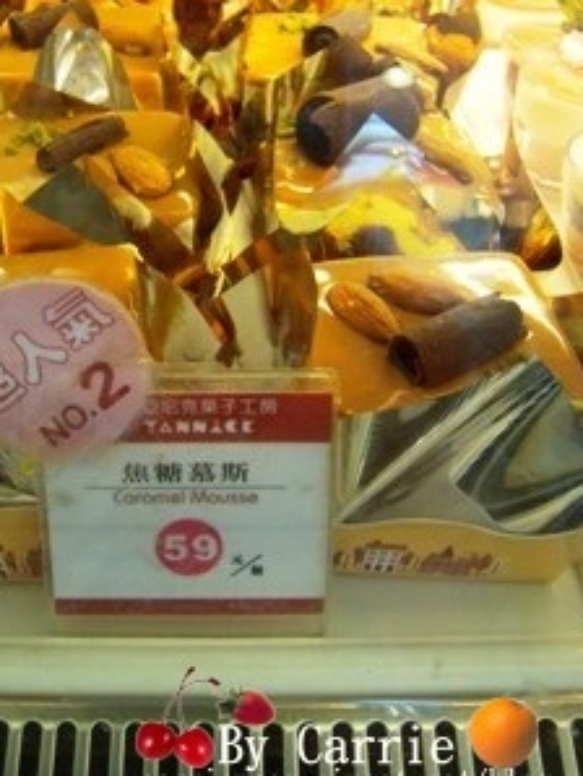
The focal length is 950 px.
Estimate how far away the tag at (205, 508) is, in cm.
26.2
